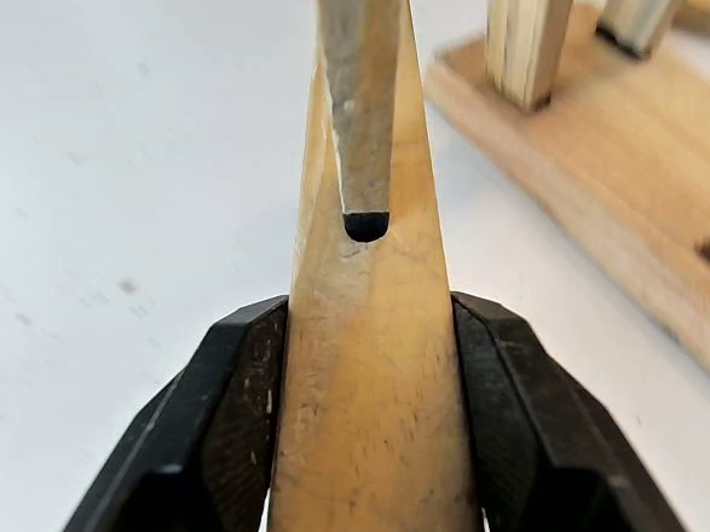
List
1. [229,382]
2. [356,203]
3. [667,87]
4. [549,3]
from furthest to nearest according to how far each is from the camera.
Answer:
[667,87] → [549,3] → [356,203] → [229,382]

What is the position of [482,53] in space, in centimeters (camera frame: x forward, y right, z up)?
(21.9, 7.4, 12.4)

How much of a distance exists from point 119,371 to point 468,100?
0.219m

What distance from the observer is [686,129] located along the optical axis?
0.194 metres

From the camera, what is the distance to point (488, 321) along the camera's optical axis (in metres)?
0.073

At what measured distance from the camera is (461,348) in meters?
0.081

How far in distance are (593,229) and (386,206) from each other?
0.449 feet

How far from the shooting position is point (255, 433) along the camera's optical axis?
6.8 centimetres

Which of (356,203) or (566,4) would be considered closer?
(356,203)

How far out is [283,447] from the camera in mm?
73

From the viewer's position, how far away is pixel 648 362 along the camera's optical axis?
0.156 m

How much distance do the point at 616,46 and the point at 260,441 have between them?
290mm

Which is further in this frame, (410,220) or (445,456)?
(410,220)

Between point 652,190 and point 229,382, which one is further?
point 652,190

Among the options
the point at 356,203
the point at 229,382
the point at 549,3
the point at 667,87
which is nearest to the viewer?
the point at 229,382

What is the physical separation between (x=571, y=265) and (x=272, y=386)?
16.2 cm

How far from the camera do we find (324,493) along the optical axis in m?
0.068

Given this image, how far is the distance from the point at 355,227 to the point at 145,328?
12.1 cm

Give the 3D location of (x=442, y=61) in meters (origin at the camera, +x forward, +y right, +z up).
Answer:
(0.216, 0.050, 0.118)

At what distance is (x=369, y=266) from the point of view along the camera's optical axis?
0.297ft

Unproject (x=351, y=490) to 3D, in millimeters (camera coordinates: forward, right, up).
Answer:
(68, -1, -43)

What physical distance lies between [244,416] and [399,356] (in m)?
0.034

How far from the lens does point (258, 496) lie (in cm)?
6.7
